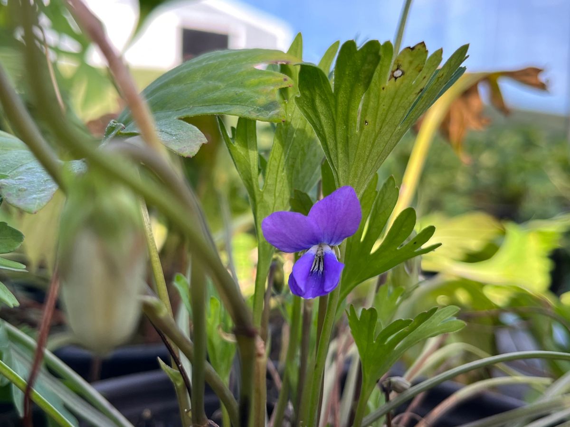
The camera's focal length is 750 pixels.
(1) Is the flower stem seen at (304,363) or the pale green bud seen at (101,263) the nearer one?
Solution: The pale green bud is the nearer one.
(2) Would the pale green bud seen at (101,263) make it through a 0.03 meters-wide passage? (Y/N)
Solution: Y.
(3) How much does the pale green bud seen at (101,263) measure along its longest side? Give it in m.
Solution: I'd put the pale green bud seen at (101,263) at 0.03 meters.
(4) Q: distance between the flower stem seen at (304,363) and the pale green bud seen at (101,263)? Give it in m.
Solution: About 0.09 meters apart.
